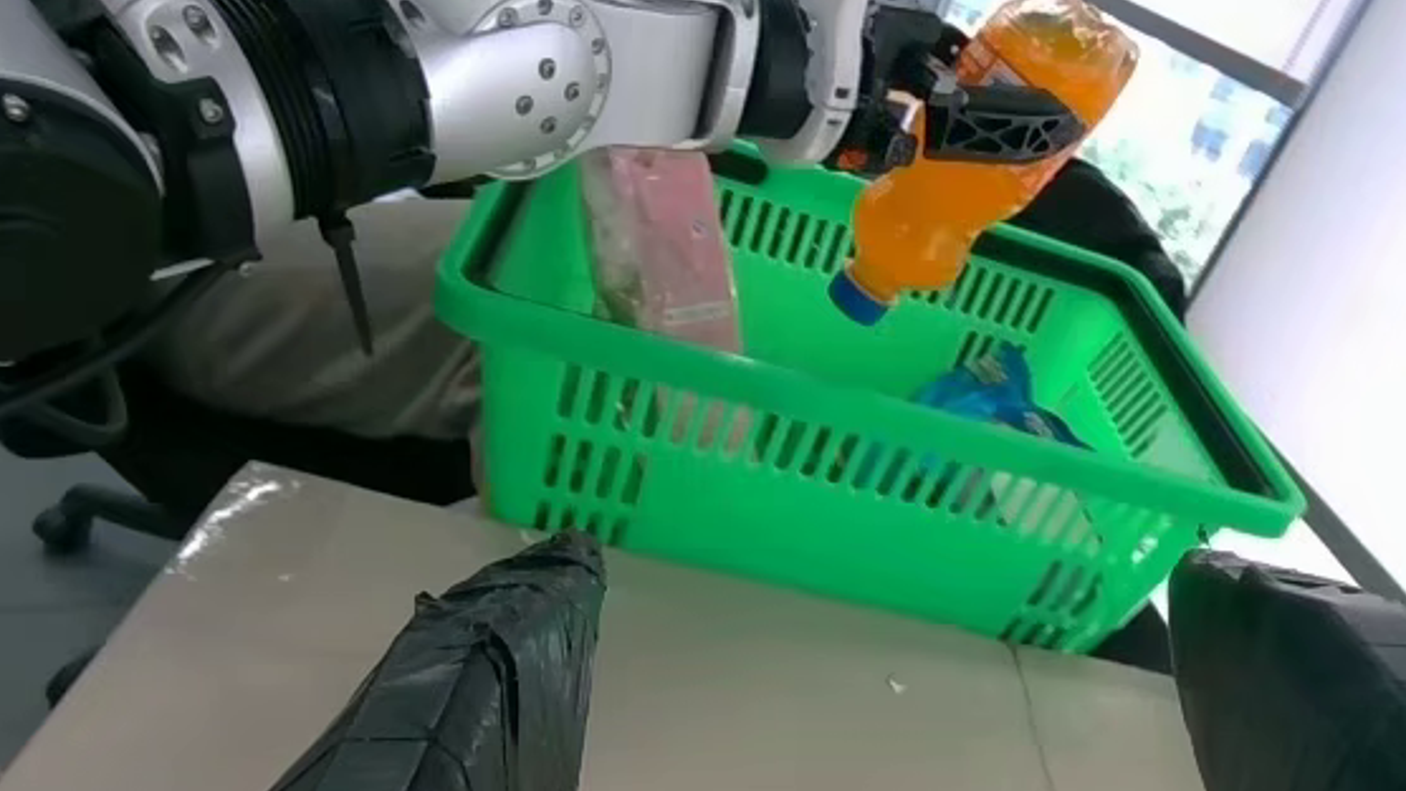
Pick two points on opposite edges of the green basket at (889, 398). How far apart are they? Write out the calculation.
True size ≈ 40.6 cm
Opposite edges: (441, 293), (1297, 495)
Size in the image = √((1297 − 441)² + (495 − 293)²) = 880 px
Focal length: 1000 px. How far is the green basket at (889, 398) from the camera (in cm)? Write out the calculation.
Depth = focal length × true size ÷ size in the image = 1000 × 40.6 ÷ 880 = 46.1 cm
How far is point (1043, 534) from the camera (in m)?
0.500
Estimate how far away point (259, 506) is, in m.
0.448
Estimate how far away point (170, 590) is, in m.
0.398
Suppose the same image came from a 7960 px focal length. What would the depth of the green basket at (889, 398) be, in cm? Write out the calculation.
Depth = focal length × true size ÷ size in the image = 7960 × 40.6 ÷ 880 = 367.2 cm
